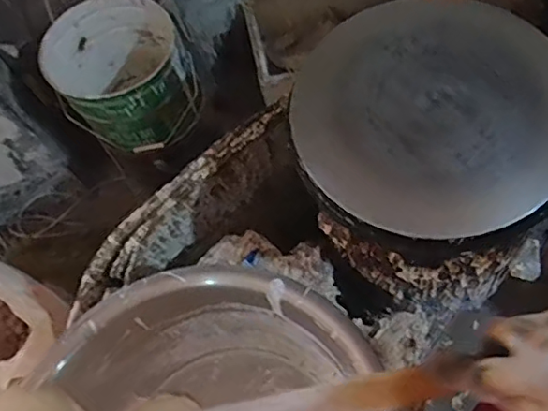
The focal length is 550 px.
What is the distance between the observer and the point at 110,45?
5.007 feet

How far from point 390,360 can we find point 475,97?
0.408m

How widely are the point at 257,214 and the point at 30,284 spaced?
1.480ft

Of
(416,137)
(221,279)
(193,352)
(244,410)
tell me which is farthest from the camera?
(193,352)

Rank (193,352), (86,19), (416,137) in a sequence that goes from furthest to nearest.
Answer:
(86,19) → (193,352) → (416,137)

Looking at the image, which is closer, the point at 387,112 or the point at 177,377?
the point at 387,112

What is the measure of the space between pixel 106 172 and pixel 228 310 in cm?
115.2

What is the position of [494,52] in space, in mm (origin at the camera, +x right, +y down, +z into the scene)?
(306, -213, 730)

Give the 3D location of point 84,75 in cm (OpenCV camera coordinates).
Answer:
(-47.0, -33.4, 152.9)

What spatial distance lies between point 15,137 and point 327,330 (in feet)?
3.810

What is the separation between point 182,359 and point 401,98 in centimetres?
52.0

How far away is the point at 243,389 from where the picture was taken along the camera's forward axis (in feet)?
2.893

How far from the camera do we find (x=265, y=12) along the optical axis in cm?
178.5

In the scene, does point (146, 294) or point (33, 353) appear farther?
point (33, 353)

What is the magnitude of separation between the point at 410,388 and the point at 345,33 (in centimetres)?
53.3

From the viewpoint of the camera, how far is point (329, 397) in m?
0.411

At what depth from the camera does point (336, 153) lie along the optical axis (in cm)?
71.7

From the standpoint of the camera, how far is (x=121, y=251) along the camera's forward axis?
92.7cm

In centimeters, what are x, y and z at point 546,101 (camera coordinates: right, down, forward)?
(37.1, -14.3, 70.4)

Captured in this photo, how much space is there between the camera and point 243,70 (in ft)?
6.447

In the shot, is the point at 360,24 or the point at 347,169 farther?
the point at 360,24

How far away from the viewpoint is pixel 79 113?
1.408 meters

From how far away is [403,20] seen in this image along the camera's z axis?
77.2cm
